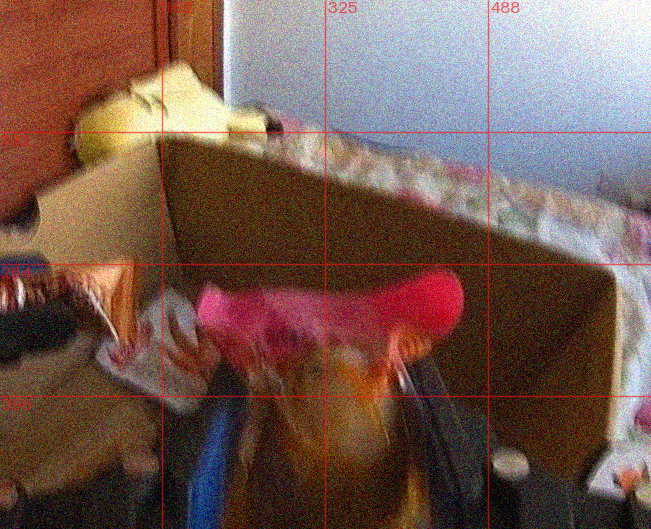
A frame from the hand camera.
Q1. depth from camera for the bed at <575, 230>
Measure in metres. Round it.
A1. 0.99 metres

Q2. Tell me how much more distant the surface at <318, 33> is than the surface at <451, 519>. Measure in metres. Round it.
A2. 1.77 metres

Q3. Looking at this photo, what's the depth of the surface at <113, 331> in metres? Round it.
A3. 0.16 metres

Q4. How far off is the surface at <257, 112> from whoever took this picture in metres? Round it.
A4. 1.30 metres

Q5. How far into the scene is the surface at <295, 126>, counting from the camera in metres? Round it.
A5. 1.28 metres

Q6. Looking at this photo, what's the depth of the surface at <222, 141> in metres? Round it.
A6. 1.09 metres

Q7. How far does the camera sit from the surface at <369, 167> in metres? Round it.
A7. 1.19 metres

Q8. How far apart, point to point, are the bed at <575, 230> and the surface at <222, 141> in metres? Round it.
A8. 0.84 metres

